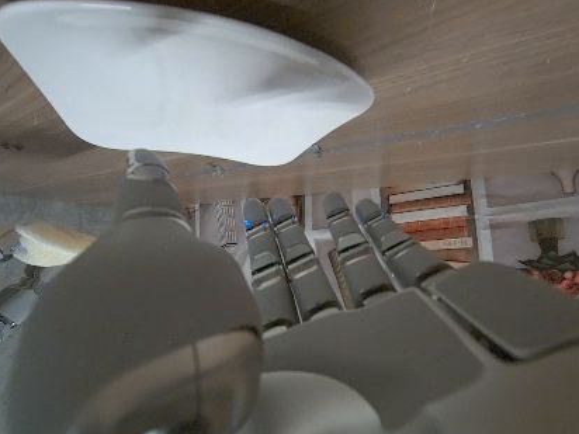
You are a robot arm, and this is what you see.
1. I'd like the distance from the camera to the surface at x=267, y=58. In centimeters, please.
17.0 centimeters
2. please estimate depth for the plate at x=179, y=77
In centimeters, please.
19.1 centimeters
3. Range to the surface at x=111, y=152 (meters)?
0.402 meters
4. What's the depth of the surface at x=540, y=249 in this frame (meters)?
0.473 meters
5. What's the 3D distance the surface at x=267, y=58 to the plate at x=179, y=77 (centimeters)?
5.9 centimeters
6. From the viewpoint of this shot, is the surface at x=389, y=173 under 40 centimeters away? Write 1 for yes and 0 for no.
0
